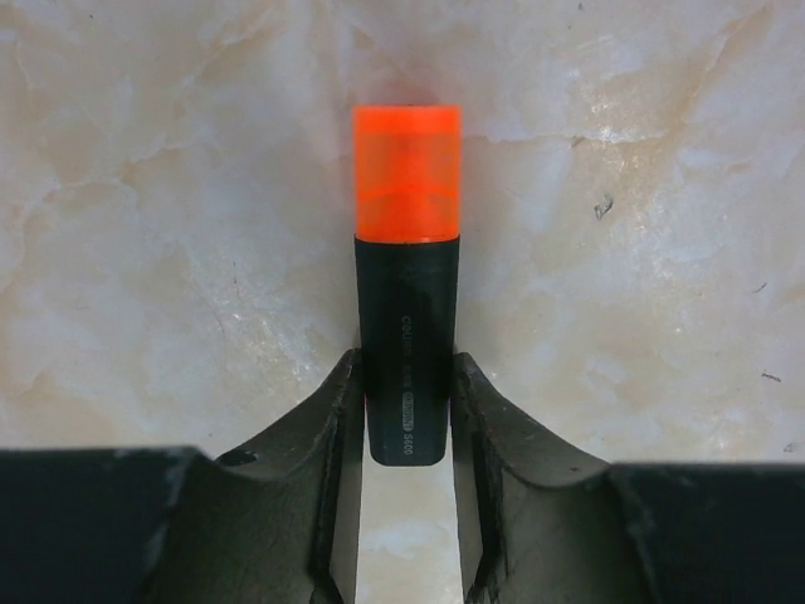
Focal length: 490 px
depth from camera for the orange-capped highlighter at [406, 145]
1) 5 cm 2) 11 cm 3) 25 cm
2
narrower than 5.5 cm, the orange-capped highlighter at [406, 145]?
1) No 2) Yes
2
